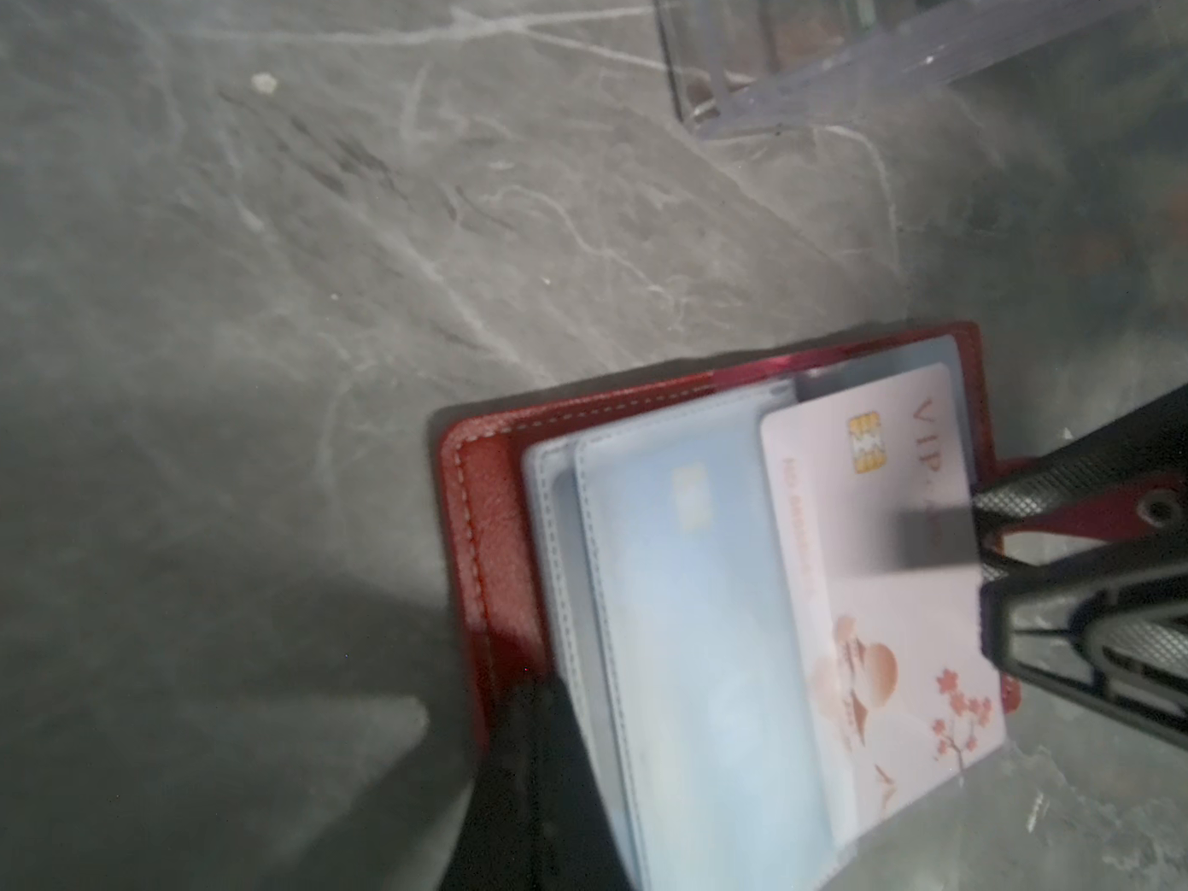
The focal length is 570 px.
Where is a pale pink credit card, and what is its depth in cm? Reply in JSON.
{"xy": [864, 451], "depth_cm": 13.1}
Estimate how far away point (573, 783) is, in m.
0.069
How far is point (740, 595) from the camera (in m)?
0.114
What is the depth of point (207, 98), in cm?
8.1
